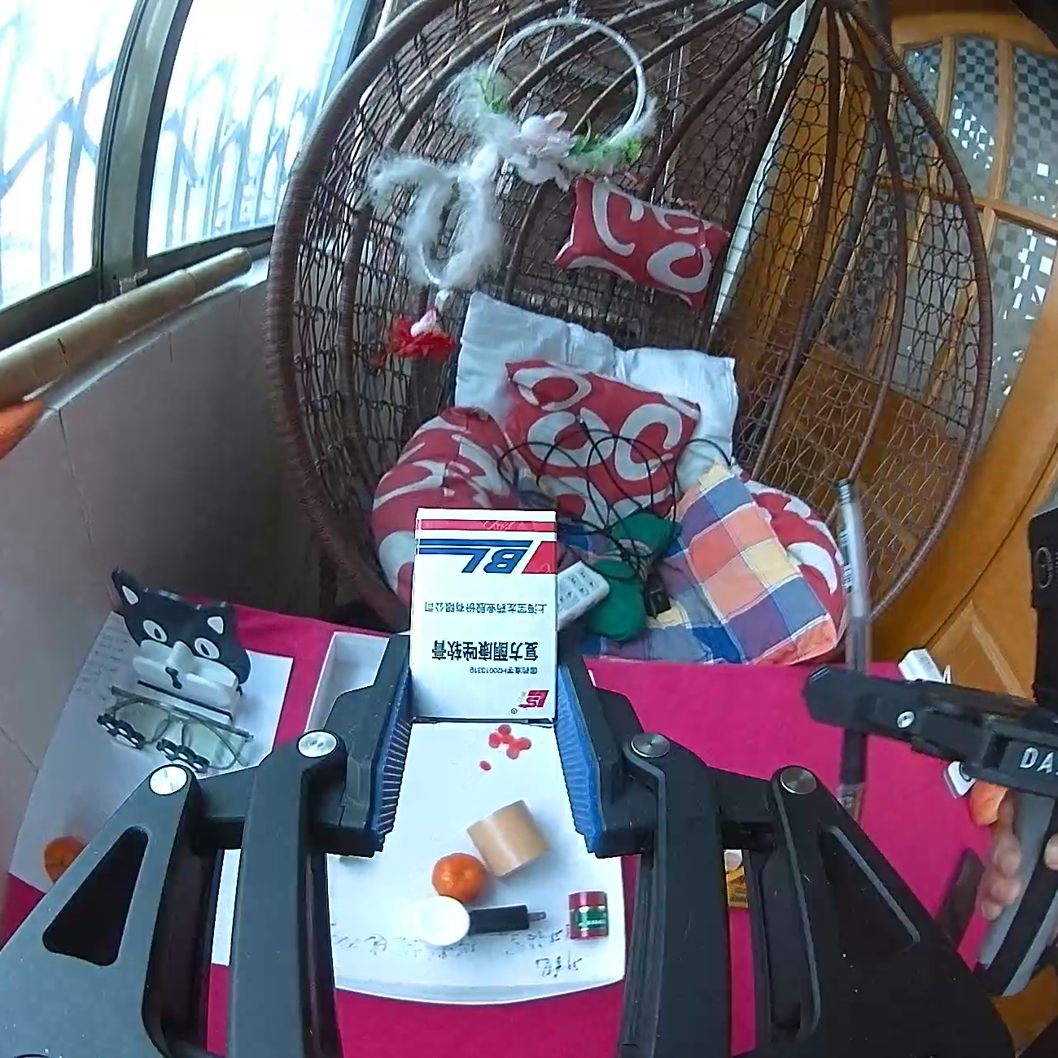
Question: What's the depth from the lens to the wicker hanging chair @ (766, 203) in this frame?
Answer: Estimated at 30.2 in.

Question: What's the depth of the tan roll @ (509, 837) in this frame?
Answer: Estimated at 12.6 in.

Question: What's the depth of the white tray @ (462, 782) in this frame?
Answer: Estimated at 15.4 in.

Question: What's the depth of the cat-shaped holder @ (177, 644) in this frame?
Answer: Estimated at 13.8 in.

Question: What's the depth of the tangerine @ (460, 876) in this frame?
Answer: Estimated at 11.8 in.

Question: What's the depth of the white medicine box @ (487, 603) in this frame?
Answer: Estimated at 4.2 in.

